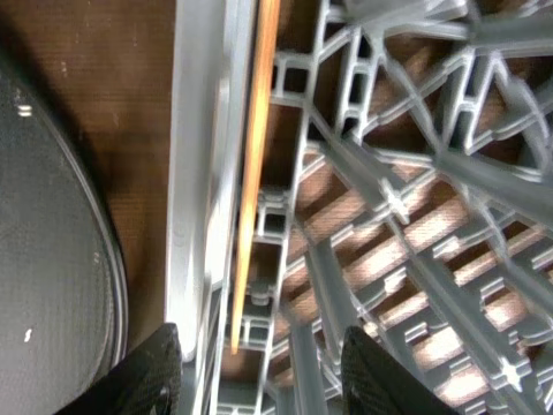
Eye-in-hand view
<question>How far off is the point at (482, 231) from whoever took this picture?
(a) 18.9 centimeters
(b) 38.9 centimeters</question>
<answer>a</answer>
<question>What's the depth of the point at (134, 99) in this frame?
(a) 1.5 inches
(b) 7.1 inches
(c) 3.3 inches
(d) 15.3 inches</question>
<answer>b</answer>
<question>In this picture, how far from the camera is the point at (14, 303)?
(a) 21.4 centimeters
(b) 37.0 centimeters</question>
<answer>a</answer>
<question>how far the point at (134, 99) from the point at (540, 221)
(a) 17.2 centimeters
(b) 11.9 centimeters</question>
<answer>a</answer>
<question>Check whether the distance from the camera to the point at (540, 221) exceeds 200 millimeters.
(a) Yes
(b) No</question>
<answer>b</answer>
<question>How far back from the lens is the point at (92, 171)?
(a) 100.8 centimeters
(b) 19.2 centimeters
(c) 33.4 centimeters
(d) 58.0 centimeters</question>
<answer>b</answer>
